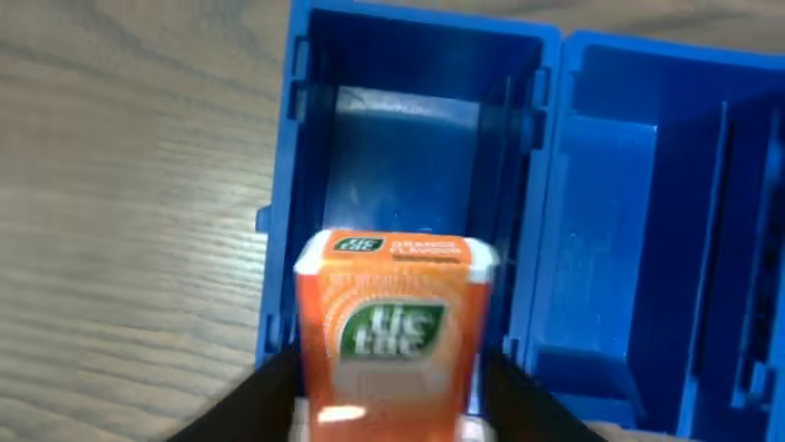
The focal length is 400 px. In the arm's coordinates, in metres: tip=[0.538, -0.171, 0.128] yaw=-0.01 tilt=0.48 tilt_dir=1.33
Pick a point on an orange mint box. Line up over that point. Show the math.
Orange mint box: at (395, 324)
Where the gripper would land: (385, 369)
Gap right in the image ≈ 0.001 m
Gap up in the image ≈ 0.016 m
Image right, in the arm's axes = (cos(yaw), sin(yaw)) = (cos(-0.01), sin(-0.01)) = (1.000, -0.010)
Image up, in the arm's axes = (-sin(yaw), cos(yaw)) = (0.010, 1.000)
Move = gap right × image right + gap up × image up = 0.001 × (1.000, -0.010) + 0.016 × (0.010, 1.000) = (0.001, 0.016) m
Goal = tip + move = (0.538, -0.171) + (0.001, 0.016) = (0.539, -0.155) m
Distance to move = √(0.001² + 0.016²) = 0.016 m
Lined up before the move (within 0.02 m)? 0.016 < 0.02, so yes
